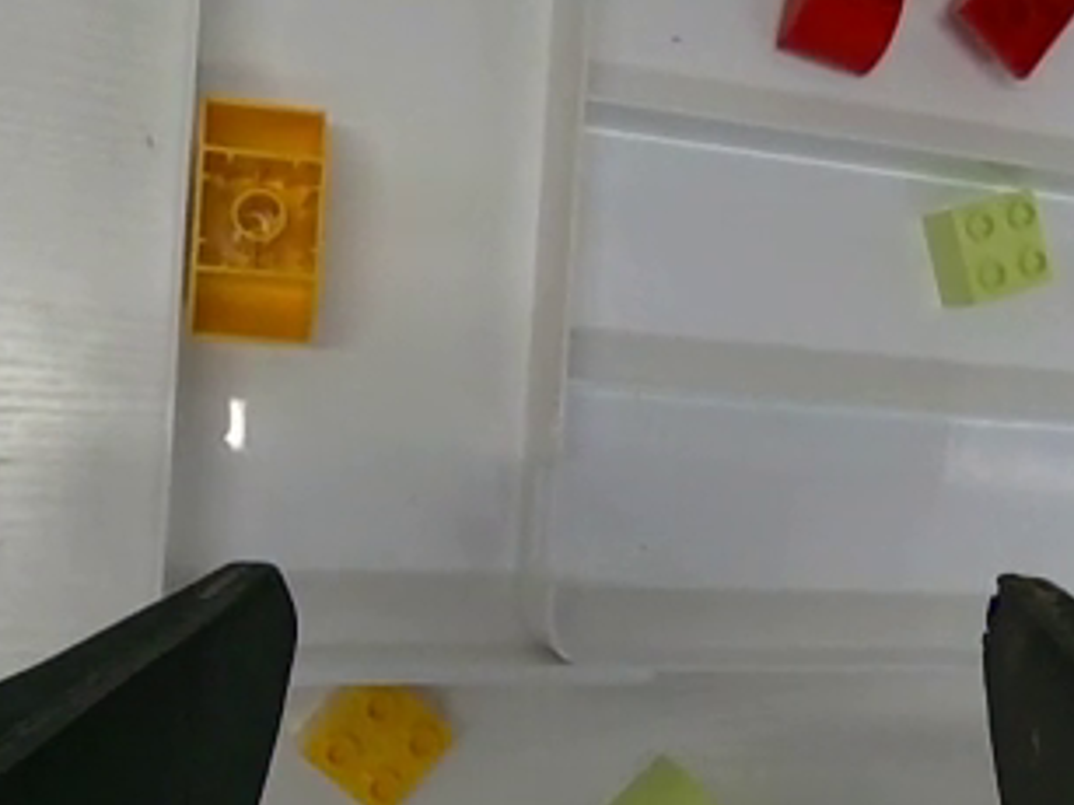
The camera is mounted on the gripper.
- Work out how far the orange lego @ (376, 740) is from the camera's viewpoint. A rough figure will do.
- The camera is 38 centimetres from the orange lego @ (376, 740).
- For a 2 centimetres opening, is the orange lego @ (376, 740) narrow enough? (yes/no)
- No.
